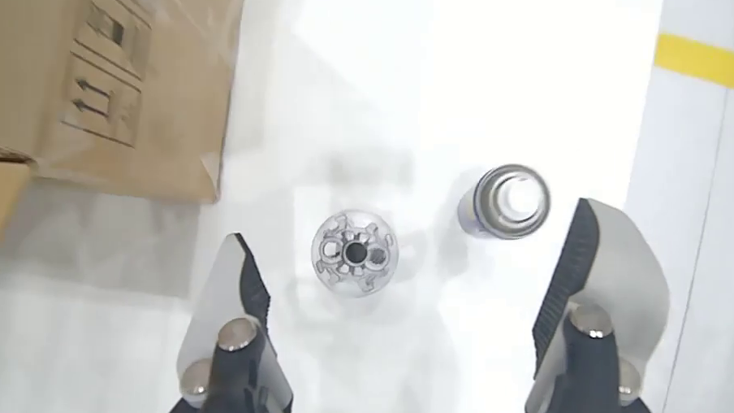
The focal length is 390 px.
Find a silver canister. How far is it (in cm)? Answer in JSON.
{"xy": [504, 200], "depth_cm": 22.2}
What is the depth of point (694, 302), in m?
0.934
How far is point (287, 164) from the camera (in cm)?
33.3
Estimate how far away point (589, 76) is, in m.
0.331
